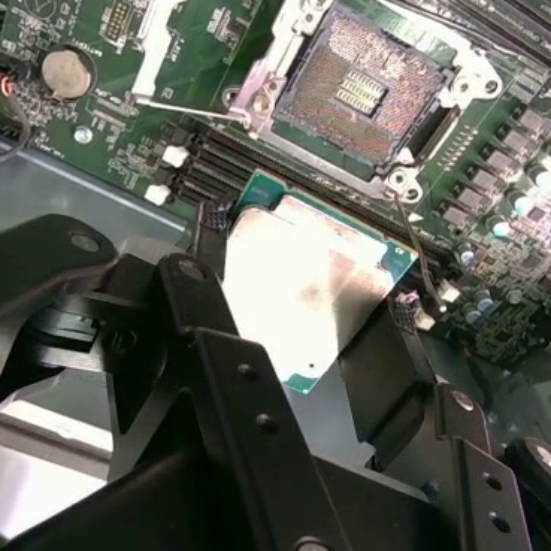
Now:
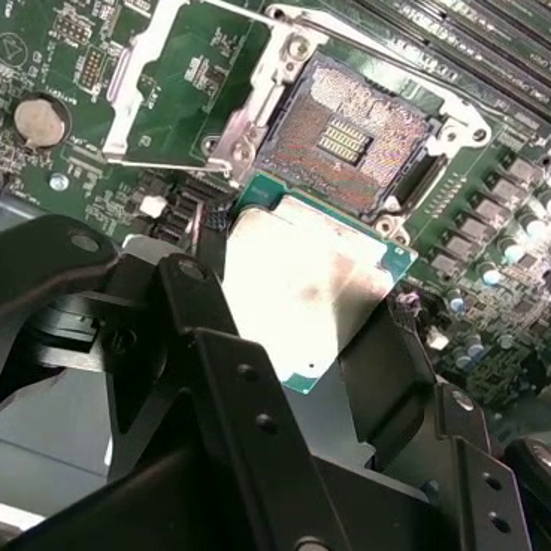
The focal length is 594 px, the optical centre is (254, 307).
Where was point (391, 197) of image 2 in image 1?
[405, 150]
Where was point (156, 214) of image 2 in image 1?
[178, 164]
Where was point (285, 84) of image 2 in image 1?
[304, 35]
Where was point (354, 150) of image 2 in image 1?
[370, 101]
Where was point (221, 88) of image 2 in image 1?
[242, 40]
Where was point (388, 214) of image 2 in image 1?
[402, 166]
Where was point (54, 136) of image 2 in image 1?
[80, 88]
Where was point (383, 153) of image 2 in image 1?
[397, 104]
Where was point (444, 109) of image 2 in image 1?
[457, 61]
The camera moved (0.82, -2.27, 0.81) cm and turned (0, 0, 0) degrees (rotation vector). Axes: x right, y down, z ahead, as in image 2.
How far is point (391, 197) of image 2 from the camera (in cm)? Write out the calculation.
Same point in image 1: (405, 150)
Lens distortion: small
Corrected for the turn = (405, 150) rotated by (0, 0, 0) degrees = (405, 150)
Parallax in y = 150 - 197 = -47 px
Pixels from centre = 150 - 307 = -157 px
Depth = (focal length * move down - pixels from centre * move ahead) / parallax = (594 * (-2.27) - (-157) * 0.81) / (-47) = (-1348.38 - (-127.17)) / (-47) = -1221.21 / (-47) = 26.0 cm
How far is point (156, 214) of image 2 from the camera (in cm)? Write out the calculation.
Same point in image 1: (178, 164)
Lens distortion: small
Corrected for the turn = (178, 164) rotated by (0, 0, 0) degrees = (178, 164)
Parallax in y = 164 - 214 = -50 px
Pixels from centre = 164 - 307 = -143 px
Depth = (focal length * move down - pixels from centre * move ahead) / parallax = (594 * (-2.27) - (-143) * 0.81) / (-50) = (-1348.38 - (-115.83)) / (-50) = -1232.55 / (-50) = 24.7 cm
